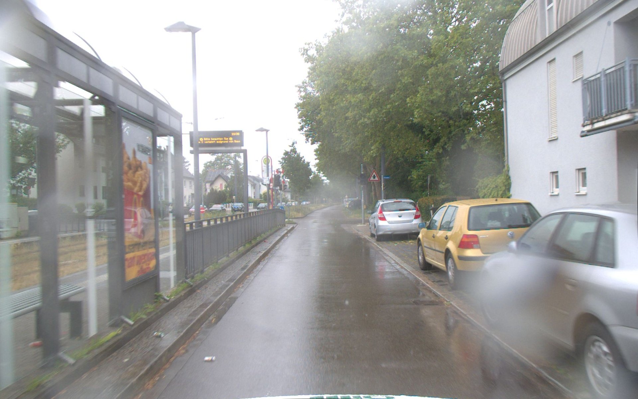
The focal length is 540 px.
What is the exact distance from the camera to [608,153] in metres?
13.1

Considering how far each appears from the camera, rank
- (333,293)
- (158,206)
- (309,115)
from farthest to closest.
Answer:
(309,115), (333,293), (158,206)

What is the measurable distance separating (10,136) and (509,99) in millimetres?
18503

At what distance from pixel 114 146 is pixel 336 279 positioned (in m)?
5.92

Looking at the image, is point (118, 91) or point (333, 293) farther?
point (333, 293)

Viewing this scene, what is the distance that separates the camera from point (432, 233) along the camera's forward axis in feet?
34.8

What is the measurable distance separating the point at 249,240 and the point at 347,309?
8.55m

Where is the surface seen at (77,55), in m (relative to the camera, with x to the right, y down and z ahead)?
(-2.09, -1.14, 4.54)

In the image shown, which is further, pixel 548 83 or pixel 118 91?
pixel 548 83

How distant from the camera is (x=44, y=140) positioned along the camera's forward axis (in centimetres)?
415

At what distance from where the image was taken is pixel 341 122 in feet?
94.0

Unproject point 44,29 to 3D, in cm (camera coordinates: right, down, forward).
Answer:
(-212, -121, 407)

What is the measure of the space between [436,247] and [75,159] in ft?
168

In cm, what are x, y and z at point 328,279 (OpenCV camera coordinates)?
(8, 157, 1061)

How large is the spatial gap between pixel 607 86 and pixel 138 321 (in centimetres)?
1042

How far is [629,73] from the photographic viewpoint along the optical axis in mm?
10663

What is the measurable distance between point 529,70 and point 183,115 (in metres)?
13.4

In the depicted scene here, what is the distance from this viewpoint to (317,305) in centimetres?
806

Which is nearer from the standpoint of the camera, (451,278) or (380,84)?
(451,278)

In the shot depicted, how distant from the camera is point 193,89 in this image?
403 inches

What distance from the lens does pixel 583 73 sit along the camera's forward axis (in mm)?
14336

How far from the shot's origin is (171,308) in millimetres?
7020

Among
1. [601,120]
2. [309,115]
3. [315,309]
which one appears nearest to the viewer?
[315,309]
